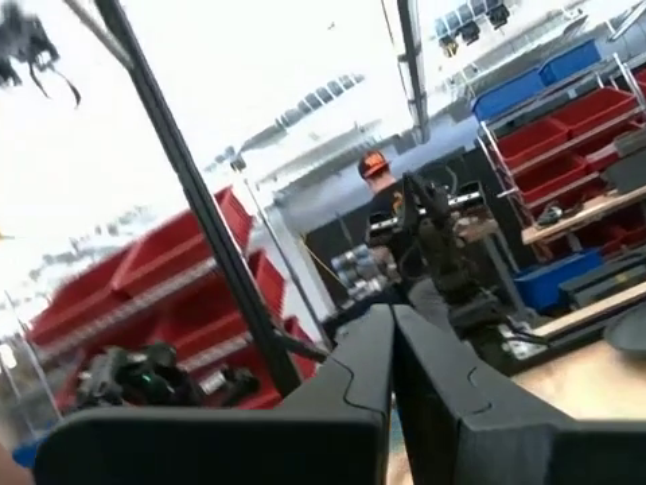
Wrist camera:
**Question:** Find the distance between the point at [137, 63] and the camera. Use a full sentence.
**Answer:** From the viewpoint of this photo, the point at [137, 63] is 0.80 m away.

**Question:** Report the depth value at the point at [645, 173]. Use a full sentence.
**Answer:** From the lens, the point at [645, 173] is about 2.66 m away.

**Question:** Between the point at [464, 45] and the point at [46, 233], which is at greater depth? Use a full sentence.
**Answer:** Comparing the point at [464, 45] with the point at [46, 233], the object at greater depth is the point at [464, 45].

**Question:** If you stretched a string from the point at [645, 173] straight to the point at [137, 63], how long would it be? Use a full sentence.
**Answer:** The Euclidean distance from the point at [645, 173] to the point at [137, 63] measures 3.05 m.

